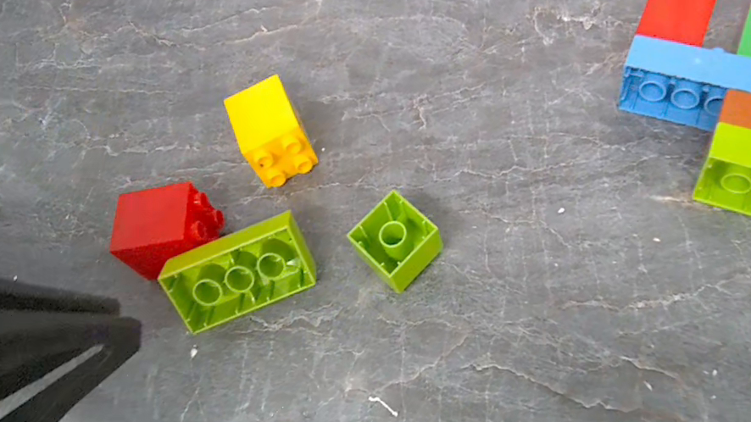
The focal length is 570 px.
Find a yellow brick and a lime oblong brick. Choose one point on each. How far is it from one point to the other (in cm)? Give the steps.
Yellow brick: pixel (269, 133), depth ≈ 29.2 cm
Lime oblong brick: pixel (253, 267), depth ≈ 27.1 cm
Difference in the image plane ≈ 6.4 cm
Depth difference = 29.2 − 27.1 = 2.1 cm
Straight-line distance = √(difference in the image plane² + depth difference²) = √(6.4² + 2.1²) = 6.7 cm
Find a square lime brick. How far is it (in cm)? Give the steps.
Location: (393, 239)
Opposite edges: (370, 213), (424, 268)
Apparent size = √((424 − 370)² + (268 − 213)²) = 77 px
Actual size ≈ 3.7 cm
Depth = focal length × actual size ÷ apparent size = 570 × 3.7 ÷ 77 = 27.4 cm
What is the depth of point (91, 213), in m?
0.328
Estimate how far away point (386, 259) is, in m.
0.278
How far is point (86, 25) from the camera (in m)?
0.399
